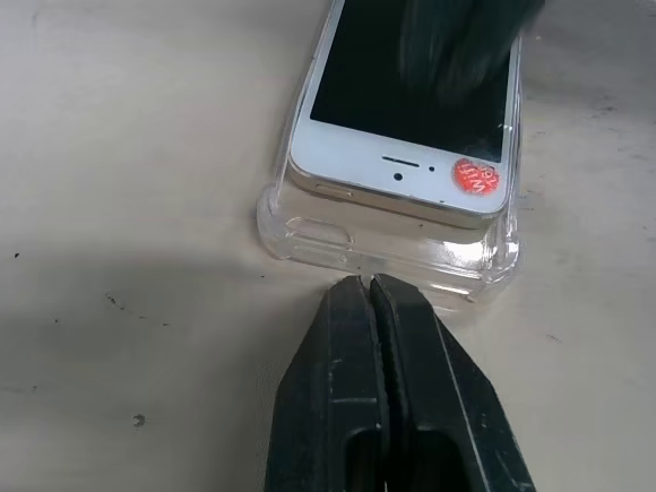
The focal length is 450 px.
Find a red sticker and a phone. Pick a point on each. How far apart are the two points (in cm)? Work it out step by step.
Red sticker: pixel (475, 178), depth ~ 11.0 cm
Phone: pixel (377, 146), depth ~ 11.1 cm
Gap in the image plane ~ 2.5 cm
Depth gap = 11.1 - 11.0 = 0.1 cm
Straight-line distance = sqrt(gap in the image plane**2 + depth gap**2) = sqrt(2.5**2 + 0.1**2) = 2.5 cm
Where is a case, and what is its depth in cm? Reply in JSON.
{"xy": [459, 266], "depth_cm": 10.7}
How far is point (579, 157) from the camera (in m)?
0.129
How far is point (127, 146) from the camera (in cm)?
11.8
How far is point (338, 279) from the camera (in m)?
0.106
